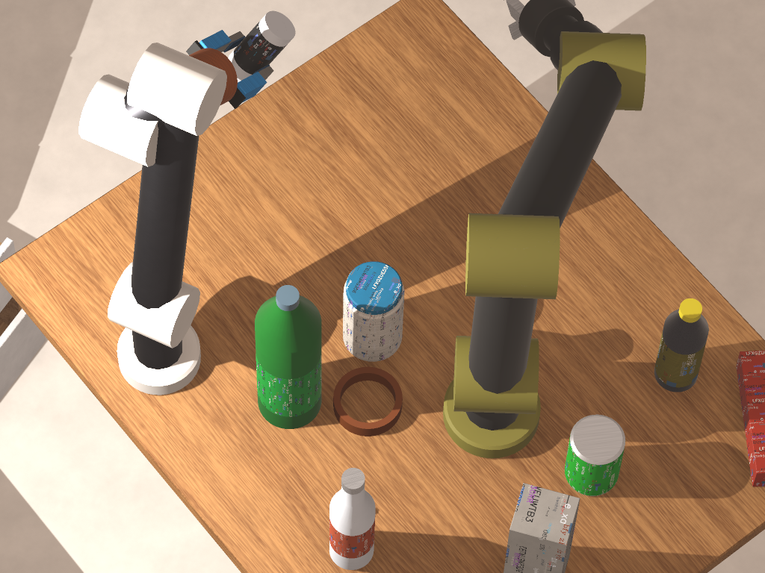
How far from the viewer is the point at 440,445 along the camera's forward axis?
4190mm

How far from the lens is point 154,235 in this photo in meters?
3.95

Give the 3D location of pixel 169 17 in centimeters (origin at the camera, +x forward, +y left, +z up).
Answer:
(537.9, 37.3, 47.3)

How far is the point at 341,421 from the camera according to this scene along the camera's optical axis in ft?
13.75

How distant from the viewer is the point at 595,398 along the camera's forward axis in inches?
166.47

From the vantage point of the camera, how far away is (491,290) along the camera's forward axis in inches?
145.89

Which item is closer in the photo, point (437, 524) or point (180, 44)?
point (437, 524)

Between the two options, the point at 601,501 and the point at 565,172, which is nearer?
the point at 565,172

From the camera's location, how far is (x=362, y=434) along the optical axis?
4.19 metres

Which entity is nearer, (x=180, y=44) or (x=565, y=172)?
(x=565, y=172)

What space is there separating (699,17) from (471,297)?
1.28 m

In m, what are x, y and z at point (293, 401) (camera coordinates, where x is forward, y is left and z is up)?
(4.120, 0.120, -0.154)

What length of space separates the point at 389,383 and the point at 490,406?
0.19 meters

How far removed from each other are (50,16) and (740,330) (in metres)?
1.63

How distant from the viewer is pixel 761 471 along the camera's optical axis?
4131 millimetres

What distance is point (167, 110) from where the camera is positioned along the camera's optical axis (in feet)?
12.33

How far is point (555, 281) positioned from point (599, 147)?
1.61 metres
